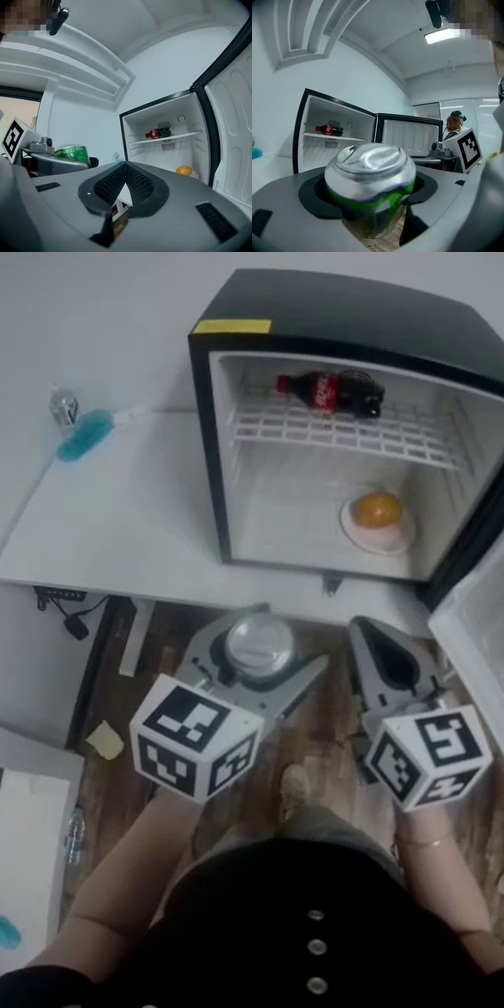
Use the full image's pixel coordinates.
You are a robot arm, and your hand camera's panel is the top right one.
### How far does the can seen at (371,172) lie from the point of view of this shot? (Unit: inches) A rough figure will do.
3

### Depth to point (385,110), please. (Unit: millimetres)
1387

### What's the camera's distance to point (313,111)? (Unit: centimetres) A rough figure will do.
36

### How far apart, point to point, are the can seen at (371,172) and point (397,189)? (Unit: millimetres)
35

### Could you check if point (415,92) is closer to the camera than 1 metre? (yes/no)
No.

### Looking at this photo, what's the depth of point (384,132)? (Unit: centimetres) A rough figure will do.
43

